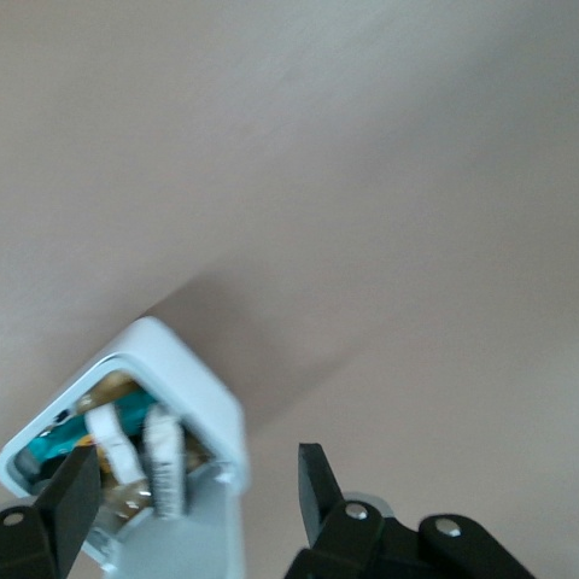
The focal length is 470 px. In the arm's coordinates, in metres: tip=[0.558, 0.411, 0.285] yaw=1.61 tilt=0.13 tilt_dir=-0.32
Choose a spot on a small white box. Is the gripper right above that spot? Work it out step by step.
Small white box: at (199, 545)
Going straight down, the gripper lands at: (228, 282)
Error right in the picture: about -0.016 m
Error up in the picture: about -0.150 m
Picture right, in the arm's axes = (cos(yaw), sin(yaw)) = (cos(1.61), sin(1.61)) = (-0.039, 0.999)
Picture up, in the arm's axes = (-sin(yaw), cos(yaw)) = (-0.999, -0.039)
Move = error right * picture right + error up * picture up = -0.016 * (-0.039, 0.999) + (-0.150) * (-0.999, -0.039) = (0.150, -0.010) m
Target = tip + move = (0.558, 0.411) + (0.150, -0.010) = (0.708, 0.401) m
Length of the move = sqrt(0.150^2 + (-0.010)^2) = 0.150 m
Lined up (within 0.02 m)? 0.150 >= 0.02, so no
